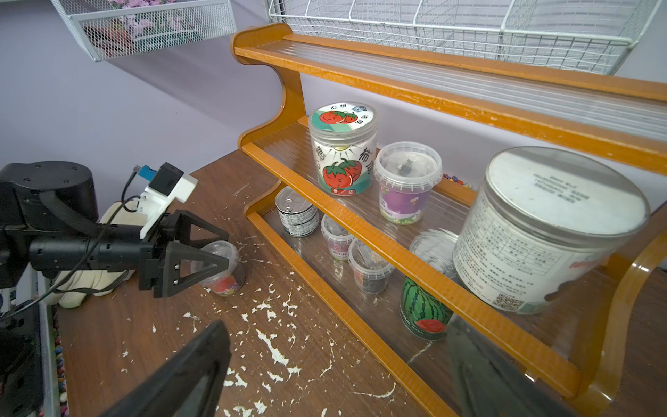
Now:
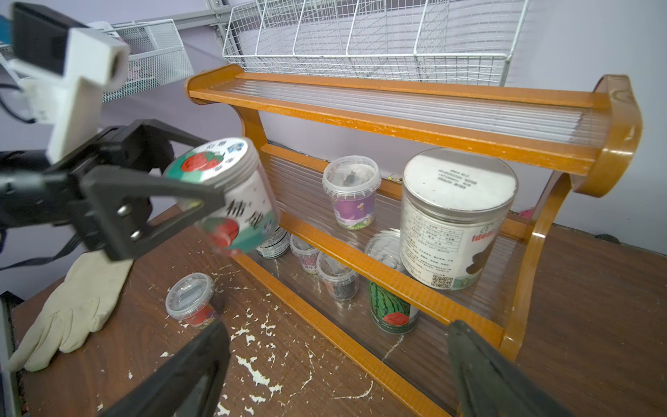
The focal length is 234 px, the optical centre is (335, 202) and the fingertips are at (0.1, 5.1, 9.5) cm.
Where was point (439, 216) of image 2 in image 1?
[537, 232]
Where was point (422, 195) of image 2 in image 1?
[517, 203]
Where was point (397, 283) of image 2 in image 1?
[450, 294]
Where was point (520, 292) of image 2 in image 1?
[611, 333]
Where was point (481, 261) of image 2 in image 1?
[564, 289]
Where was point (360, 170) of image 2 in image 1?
[417, 160]
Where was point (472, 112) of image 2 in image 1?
[585, 105]
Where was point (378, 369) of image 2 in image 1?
[404, 373]
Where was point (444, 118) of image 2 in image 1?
[554, 109]
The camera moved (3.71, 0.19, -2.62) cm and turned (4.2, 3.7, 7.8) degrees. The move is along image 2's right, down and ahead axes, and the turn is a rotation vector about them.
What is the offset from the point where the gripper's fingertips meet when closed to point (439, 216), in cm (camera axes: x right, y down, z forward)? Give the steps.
Same point in image 1: (537, 232)
Lens distortion: small
Corrected for the turn = (537, 232) rotated by (-4.2, -3.7, -7.8) degrees = (517, 222)
Disparity in x = 517 - 439 = 78 px
Pixels from centre = 517 - 335 = 182 px
Depth = (focal length * move right - pixels from centre * move ahead) / disparity = (234 * 3.71 - 182 * (-2.62)) / 78 = (868.14 - (-476.84)) / 78 = 1344.98 / 78 = 17.2 cm
Right of the camera = (x - centre x) * depth / focal length = (439 - 335) * 17.2 / 234 = 7.6 cm
Down from the camera = (y - centre y) * depth / focal length = (216 - 202) * 17.2 / 234 = 1.0 cm
From the fingertips = (right, down, depth) - fingertips = (7.6, 1.0, 17.2) - (0.1, 5.1, 9.5) = (7.5, -4.1, 7.7) cm
Between the fingers? no
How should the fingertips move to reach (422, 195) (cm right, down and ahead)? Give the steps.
Same point in image 1: (517, 203)
Lens distortion: small
Corrected for the turn = (517, 203) rotated by (-4.2, -3.7, -7.8) degrees = (493, 197)
Disparity in x = 493 - 422 = 71 px
Pixels from centre = 493 - 335 = 158 px
Depth = (focal length * move right - pixels from centre * move ahead) / disparity = (234 * 3.71 - 158 * (-2.62)) / 71 = (868.14 - (-413.96)) / 71 = 1282.1 / 71 = 18.1 cm
Right of the camera = (x - centre x) * depth / focal length = (422 - 335) * 18.1 / 234 = 6.7 cm
Down from the camera = (y - centre y) * depth / focal length = (195 - 202) * 18.1 / 234 = -0.5 cm
From the fingertips = (right, down, depth) - fingertips = (6.7, -0.5, 18.1) - (0.1, 5.1, 9.5) = (6.6, -5.6, 8.6) cm
Between the fingers? no
